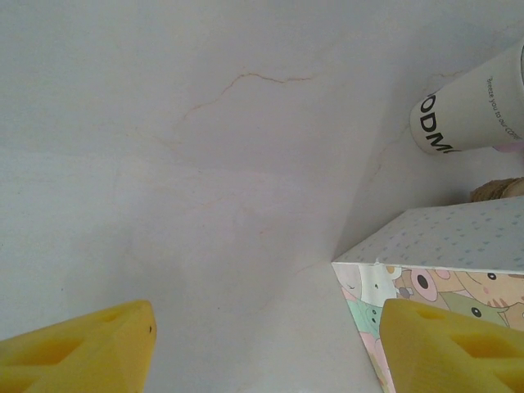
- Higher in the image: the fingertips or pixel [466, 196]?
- pixel [466, 196]
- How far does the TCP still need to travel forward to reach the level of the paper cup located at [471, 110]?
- approximately 21.5 cm
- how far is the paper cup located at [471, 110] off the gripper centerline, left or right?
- right by 17.9 cm
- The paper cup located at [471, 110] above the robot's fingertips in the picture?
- yes
